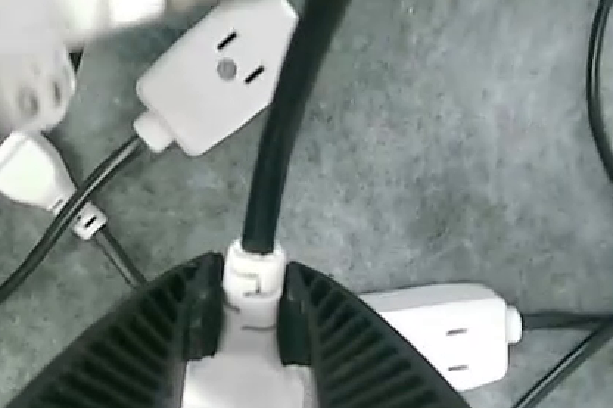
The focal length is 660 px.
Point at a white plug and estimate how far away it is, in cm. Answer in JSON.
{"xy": [211, 83], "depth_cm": 19.6}
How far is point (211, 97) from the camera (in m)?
0.196
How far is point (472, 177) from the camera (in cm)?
21.7
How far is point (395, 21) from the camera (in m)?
0.207
